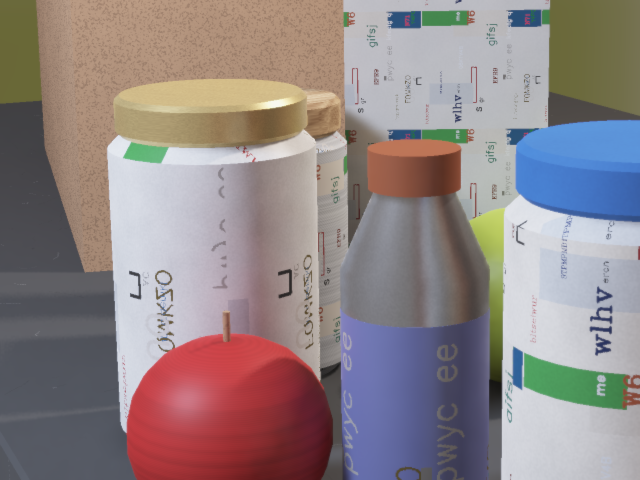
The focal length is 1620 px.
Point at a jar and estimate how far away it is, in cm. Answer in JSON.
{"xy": [212, 219], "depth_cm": 58.1}
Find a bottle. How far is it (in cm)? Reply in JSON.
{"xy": [415, 324], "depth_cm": 50.8}
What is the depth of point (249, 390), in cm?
52.1
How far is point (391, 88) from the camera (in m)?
0.716
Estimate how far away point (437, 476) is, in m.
0.521
